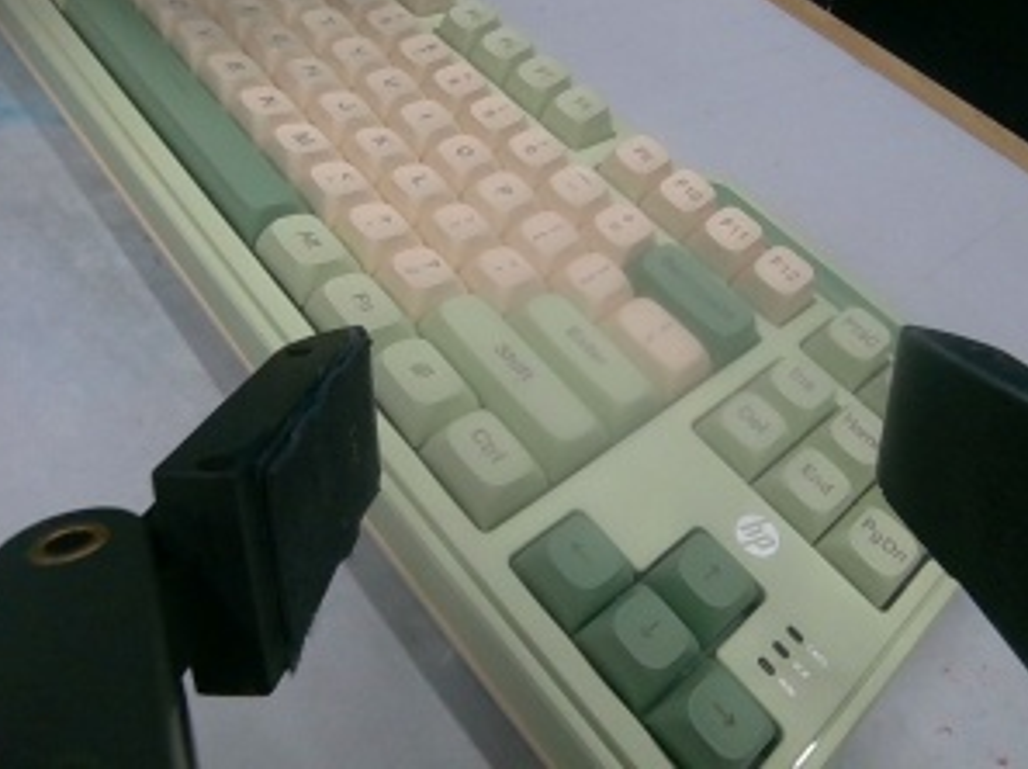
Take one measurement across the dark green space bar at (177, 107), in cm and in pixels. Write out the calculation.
Real size ≈ 1.7 cm
Endpoints: (155, 127), (203, 86)
Size in pixels = √((203 - 155)² + (127 - 86)²) = 63 px
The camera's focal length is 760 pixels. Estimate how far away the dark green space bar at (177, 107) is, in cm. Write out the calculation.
Depth = focal length × real size / size in pixels = 760 × 1.7 / 63 = 20.5 cm
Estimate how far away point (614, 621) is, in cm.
13.9
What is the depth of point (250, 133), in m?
0.208
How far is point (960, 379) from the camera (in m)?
0.086
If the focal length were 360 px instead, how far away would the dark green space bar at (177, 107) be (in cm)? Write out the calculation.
Depth = focal length × real size / size in pixels = 360 × 1.7 / 63 = 9.7 cm
